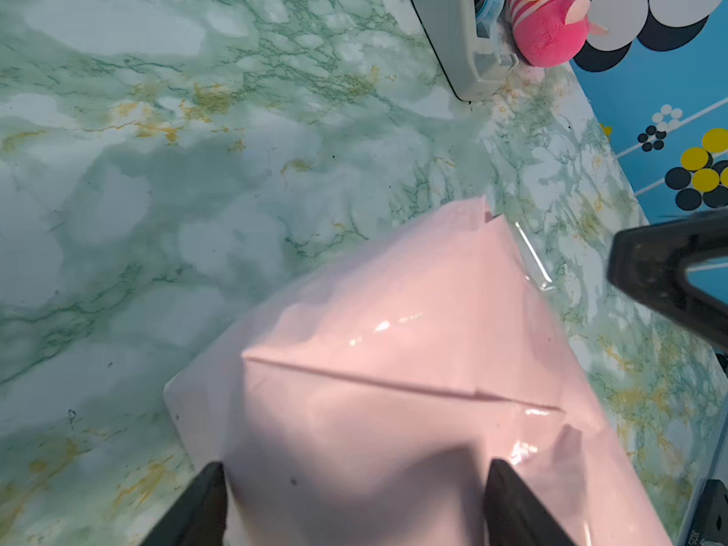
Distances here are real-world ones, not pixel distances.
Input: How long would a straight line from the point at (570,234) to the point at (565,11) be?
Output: 213 mm
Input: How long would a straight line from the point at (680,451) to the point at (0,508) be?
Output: 507 mm
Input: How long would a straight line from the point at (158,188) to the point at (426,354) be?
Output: 165 mm
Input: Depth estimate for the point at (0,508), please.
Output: 144 mm
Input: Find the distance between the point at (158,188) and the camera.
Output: 200 mm
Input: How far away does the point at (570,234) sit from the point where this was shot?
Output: 417 mm
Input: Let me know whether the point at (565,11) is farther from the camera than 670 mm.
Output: no
